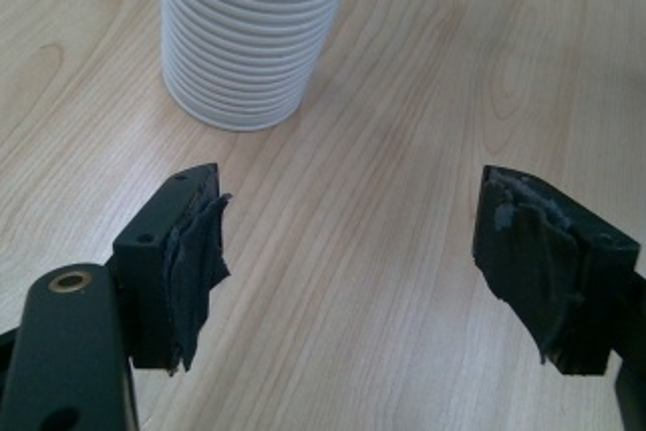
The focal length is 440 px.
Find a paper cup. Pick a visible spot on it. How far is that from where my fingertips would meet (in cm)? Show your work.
Where the fingertips would meet: at (345, 214), depth ≈ 11.2 cm
Paper cup: at (250, 1), depth ≈ 14.4 cm
Ahead = object depth − fingertip depth = 14.4 − 11.2 = 3.2 cm
Right of the fingertips ≈ -2.8 cm
Down from the fingertips ≈ -6.9 cm
Total distance = √(ahead² + right² + down²) = √(3.2² + (-2.8)² + (-6.9)²) = 8.1 cm
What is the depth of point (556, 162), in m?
0.258
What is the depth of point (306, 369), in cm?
17.1
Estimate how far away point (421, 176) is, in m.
0.227
